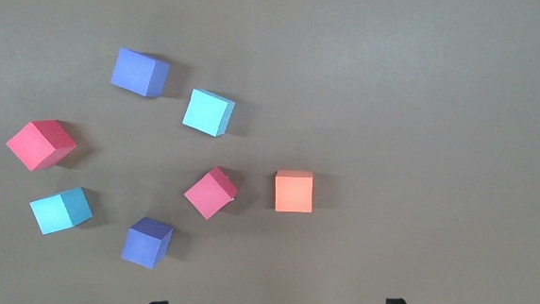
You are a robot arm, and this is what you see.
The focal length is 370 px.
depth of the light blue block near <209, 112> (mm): 584
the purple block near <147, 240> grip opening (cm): 7.2
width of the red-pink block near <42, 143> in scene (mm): 84
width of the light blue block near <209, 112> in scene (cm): 6.8
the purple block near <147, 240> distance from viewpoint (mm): 633
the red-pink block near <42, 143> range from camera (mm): 600
